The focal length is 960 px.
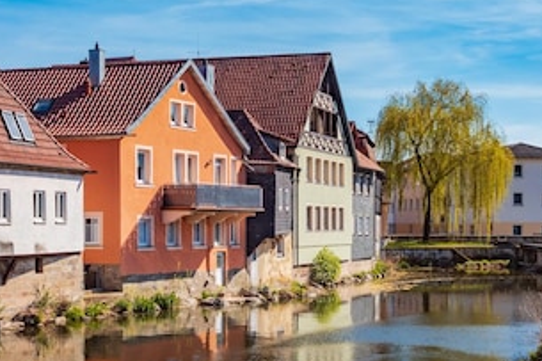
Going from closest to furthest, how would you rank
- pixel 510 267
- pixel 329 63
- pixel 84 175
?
pixel 84 175 → pixel 329 63 → pixel 510 267

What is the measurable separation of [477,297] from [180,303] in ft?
45.1

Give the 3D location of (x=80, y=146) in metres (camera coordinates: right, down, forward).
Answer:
(-6.87, -1.23, 34.38)

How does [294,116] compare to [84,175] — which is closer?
[84,175]

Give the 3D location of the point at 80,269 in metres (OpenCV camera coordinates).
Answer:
(-6.29, 2.93, 31.24)

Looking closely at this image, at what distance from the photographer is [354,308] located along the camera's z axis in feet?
120

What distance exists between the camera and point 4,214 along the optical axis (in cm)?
2738

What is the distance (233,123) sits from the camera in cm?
4279

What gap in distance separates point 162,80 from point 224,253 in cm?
833

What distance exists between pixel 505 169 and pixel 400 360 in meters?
42.5

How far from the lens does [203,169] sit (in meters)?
39.1

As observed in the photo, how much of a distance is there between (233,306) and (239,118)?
413 inches

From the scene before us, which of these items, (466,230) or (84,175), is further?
(466,230)

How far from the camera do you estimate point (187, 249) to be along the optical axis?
37540 mm

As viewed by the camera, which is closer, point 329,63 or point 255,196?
point 255,196

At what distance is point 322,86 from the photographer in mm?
48403

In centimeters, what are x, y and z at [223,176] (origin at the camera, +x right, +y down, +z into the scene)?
(-204, -15, 4071)

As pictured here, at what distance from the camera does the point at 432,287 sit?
4817cm

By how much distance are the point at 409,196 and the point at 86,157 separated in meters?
50.2

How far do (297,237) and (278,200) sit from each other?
13.5 feet

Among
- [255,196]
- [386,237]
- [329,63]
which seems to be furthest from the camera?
[386,237]

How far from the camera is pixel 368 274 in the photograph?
2110 inches

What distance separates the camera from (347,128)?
173 ft
